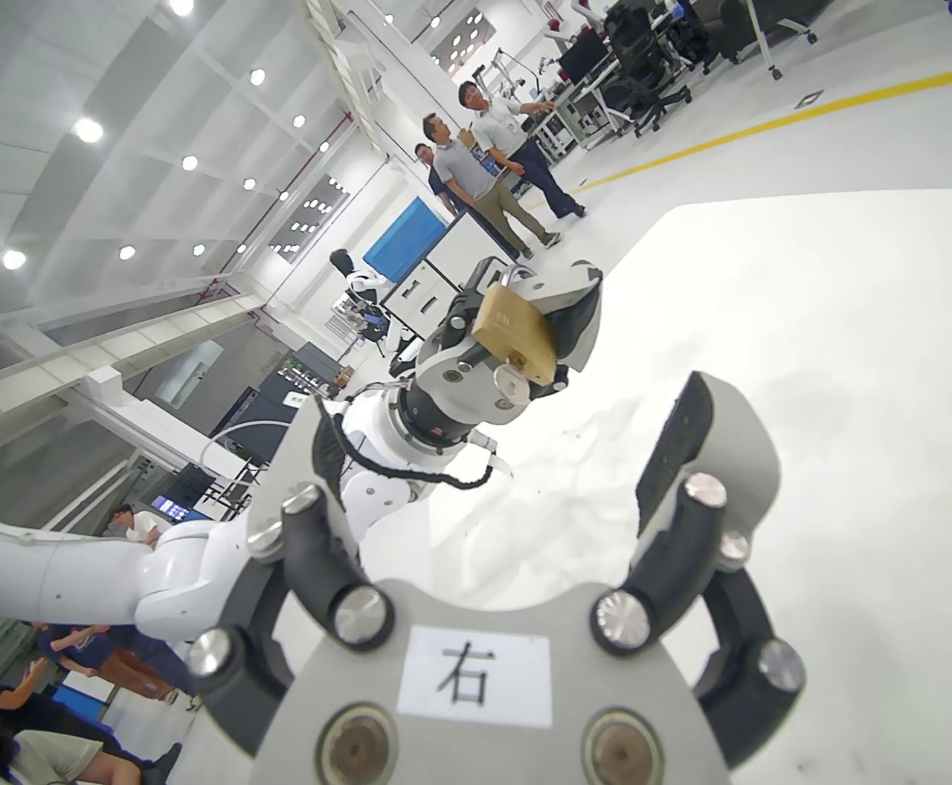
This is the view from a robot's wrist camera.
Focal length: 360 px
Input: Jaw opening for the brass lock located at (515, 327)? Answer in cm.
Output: It measures about 3.2 centimetres.
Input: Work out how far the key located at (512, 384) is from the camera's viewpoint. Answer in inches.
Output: The camera is 7.9 inches from the key located at (512, 384).
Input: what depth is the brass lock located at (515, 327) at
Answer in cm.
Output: It's 16.6 centimetres away.
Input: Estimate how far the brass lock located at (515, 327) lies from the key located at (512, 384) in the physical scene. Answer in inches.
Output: They're about 1.7 inches apart.
